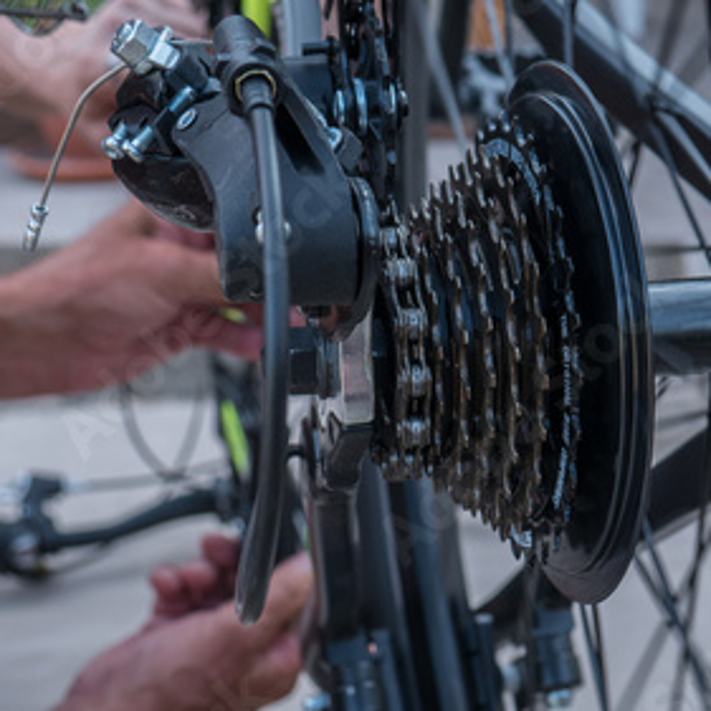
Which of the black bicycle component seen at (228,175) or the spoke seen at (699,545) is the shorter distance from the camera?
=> black bicycle component
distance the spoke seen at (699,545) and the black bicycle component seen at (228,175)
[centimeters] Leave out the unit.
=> 21.0
